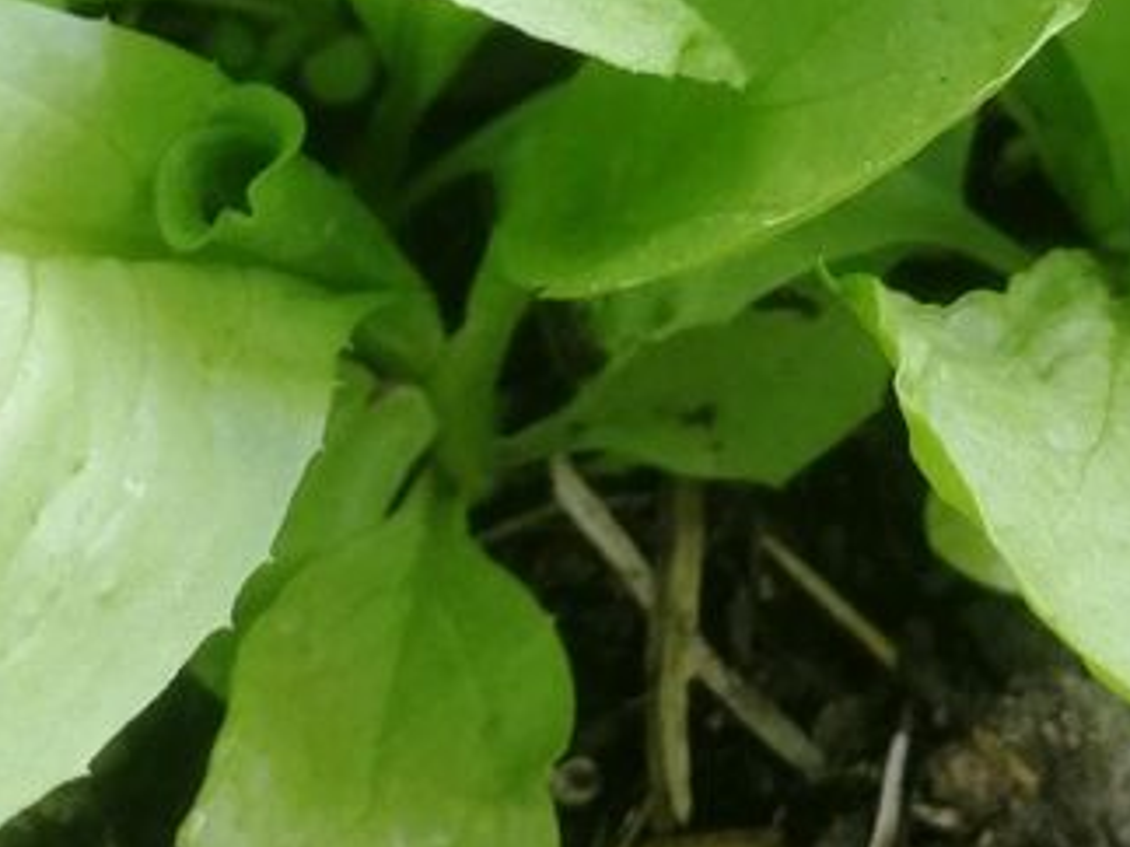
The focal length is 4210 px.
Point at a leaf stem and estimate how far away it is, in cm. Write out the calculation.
Pixel: (474, 379)
Endpoints: (456, 491), (495, 267)
Apparent size = √((495 − 456)² + (491 − 267)²) = 227 px
Actual size ≈ 1.6 cm
Distance = focal length × actual size / apparent size = 4210 × 1.6 / 227 = 29.7 cm
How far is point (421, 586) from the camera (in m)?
0.28
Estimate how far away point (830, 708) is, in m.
0.30
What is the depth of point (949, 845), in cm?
28.7
